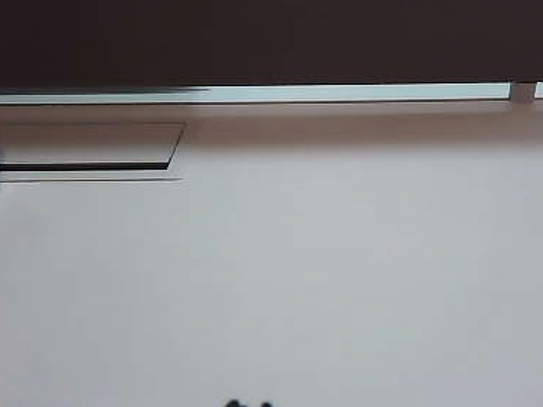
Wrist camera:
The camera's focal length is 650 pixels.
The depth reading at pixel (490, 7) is 54 centimetres.
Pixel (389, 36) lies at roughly 56 centimetres from the camera.
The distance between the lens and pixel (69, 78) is 60 centimetres.
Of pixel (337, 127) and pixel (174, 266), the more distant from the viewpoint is pixel (337, 127).
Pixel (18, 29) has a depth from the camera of 58 centimetres.
